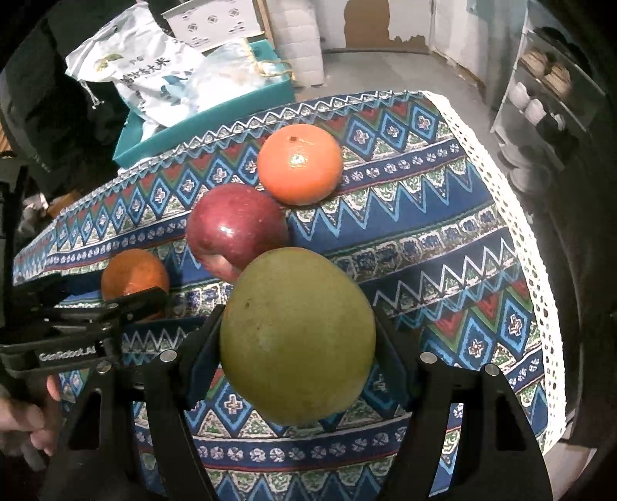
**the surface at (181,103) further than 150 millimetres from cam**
Yes

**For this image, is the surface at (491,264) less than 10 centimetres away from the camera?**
No

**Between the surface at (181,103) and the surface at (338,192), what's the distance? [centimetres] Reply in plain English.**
The vector from the surface at (181,103) to the surface at (338,192) has a length of 37.7 centimetres.

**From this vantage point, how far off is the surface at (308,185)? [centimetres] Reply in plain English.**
The depth of the surface at (308,185) is 16.0 centimetres.

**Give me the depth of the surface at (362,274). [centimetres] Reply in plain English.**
From the lens, the surface at (362,274) is about 16.5 centimetres away.

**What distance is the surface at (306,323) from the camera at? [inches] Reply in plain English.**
The camera sees the surface at (306,323) at a depth of 3.2 inches.

